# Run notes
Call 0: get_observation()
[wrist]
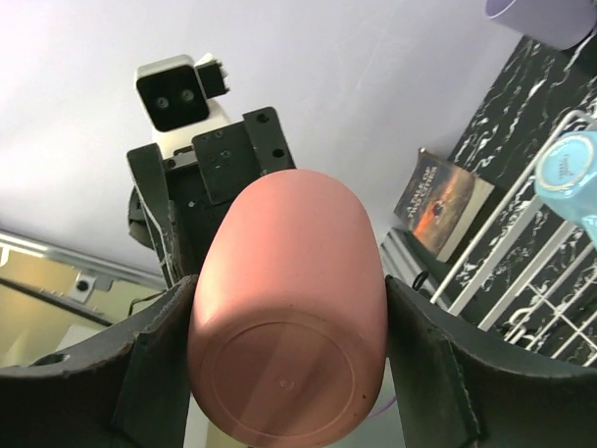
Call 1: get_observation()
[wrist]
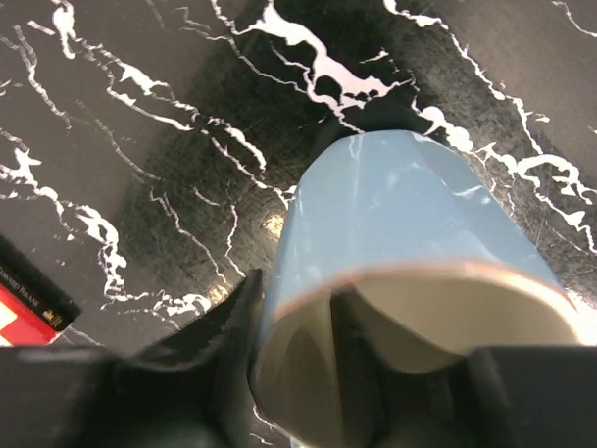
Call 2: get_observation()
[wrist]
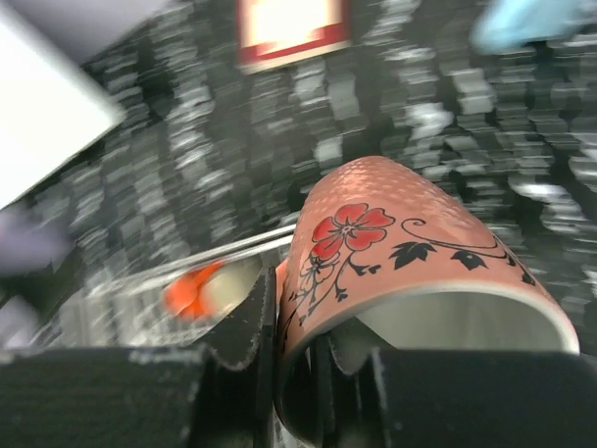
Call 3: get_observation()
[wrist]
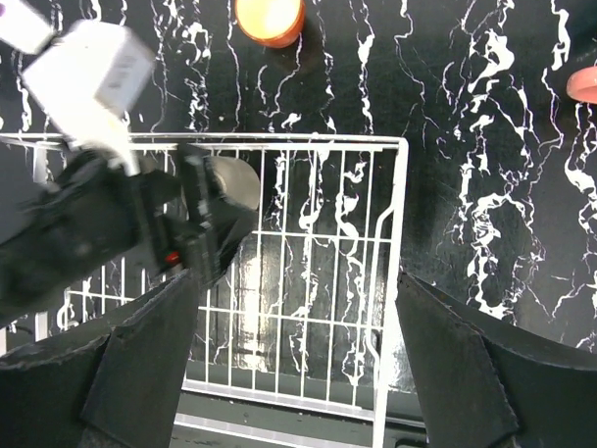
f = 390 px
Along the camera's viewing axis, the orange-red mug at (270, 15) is 354 millimetres out.
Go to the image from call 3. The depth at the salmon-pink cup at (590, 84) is 279 millimetres.
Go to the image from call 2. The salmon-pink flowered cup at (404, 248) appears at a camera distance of 92 millimetres.
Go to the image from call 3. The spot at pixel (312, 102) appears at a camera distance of 406 millimetres.
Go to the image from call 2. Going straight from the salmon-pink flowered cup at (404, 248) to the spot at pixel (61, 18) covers 740 millimetres.
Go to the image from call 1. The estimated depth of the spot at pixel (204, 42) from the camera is 172 millimetres.
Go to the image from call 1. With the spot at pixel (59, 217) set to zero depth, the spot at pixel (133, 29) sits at -50 millimetres.
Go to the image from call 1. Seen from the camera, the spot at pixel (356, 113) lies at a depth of 176 millimetres.
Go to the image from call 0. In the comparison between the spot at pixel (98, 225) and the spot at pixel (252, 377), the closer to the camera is the spot at pixel (252, 377).
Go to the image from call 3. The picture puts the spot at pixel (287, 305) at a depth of 430 millimetres.
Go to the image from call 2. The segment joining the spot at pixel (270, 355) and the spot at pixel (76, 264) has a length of 744 millimetres.
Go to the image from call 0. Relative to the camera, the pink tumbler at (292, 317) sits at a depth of 96 millimetres.
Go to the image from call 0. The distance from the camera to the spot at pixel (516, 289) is 431 millimetres.
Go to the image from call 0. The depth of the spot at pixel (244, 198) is 150 millimetres.
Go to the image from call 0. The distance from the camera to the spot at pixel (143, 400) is 80 millimetres.
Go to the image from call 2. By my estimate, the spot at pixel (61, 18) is 614 millimetres from the camera.
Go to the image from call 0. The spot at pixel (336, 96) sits 711 millimetres from the camera.
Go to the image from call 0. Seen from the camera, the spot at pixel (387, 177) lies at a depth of 793 millimetres.
